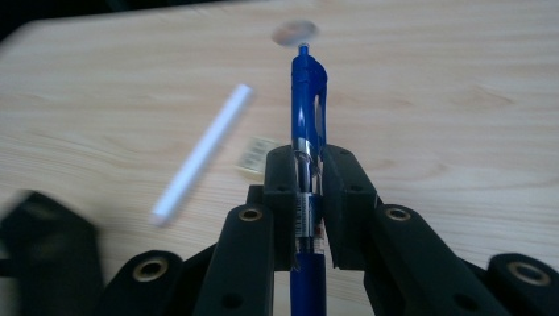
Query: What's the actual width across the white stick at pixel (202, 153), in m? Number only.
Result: 0.017
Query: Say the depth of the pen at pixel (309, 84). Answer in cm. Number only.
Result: 10.7
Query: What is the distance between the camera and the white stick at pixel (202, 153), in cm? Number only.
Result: 23.4
